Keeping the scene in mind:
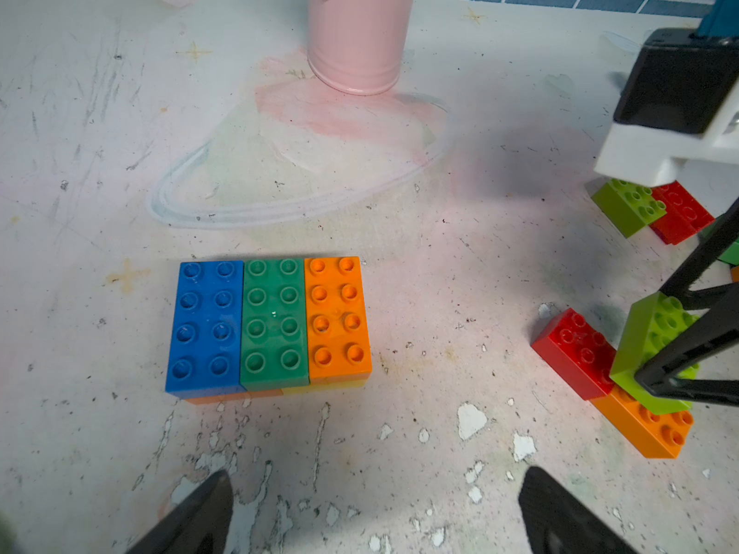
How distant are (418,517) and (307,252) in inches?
6.58

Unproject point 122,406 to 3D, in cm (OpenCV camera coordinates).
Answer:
(-13.5, 6.7, 17.0)

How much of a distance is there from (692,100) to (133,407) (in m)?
0.27

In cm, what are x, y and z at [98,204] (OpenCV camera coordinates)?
(-18.6, -4.6, 22.2)

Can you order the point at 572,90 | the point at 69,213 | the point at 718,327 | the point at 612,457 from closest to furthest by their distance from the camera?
the point at 718,327 < the point at 612,457 < the point at 69,213 < the point at 572,90

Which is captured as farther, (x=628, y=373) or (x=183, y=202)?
(x=183, y=202)

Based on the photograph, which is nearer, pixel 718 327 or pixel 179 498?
pixel 718 327

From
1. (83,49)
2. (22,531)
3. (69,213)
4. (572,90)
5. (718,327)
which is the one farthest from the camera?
(572,90)

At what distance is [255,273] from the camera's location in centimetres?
16.6

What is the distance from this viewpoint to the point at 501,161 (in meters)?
0.29

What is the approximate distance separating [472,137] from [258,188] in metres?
0.20

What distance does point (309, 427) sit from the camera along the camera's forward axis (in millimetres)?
175

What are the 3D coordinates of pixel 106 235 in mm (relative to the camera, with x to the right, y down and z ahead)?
(-174, -25, 213)

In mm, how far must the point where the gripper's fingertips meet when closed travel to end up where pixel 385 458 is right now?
90

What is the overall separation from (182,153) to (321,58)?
145mm

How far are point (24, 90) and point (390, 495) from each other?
0.39 metres

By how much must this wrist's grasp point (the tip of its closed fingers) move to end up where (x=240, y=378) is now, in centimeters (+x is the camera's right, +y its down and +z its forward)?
(-6.4, -1.0, 5.5)

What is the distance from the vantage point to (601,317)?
231 millimetres

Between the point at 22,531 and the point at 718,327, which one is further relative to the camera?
the point at 22,531

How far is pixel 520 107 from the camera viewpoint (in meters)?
0.33

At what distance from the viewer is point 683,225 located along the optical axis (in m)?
0.26

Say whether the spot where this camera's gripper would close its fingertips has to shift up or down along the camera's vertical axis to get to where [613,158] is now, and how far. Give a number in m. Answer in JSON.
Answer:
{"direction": "up", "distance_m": 0.096}

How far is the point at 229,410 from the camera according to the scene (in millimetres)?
174

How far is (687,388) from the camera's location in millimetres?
139

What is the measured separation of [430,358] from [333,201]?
133 millimetres

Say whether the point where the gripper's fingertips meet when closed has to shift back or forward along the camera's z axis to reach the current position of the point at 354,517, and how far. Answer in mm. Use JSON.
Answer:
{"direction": "forward", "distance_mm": 66}

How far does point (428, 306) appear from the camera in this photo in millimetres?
217
